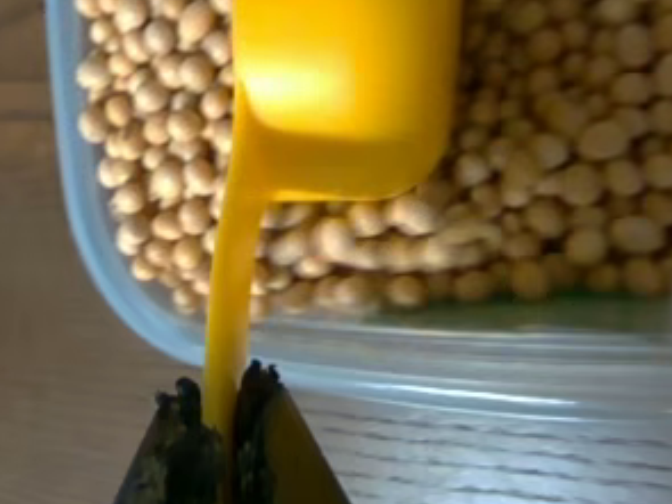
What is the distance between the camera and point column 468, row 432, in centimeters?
20.2 centimeters

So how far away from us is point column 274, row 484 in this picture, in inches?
2.8 inches

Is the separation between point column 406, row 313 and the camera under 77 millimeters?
no

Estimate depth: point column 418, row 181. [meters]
0.128 meters

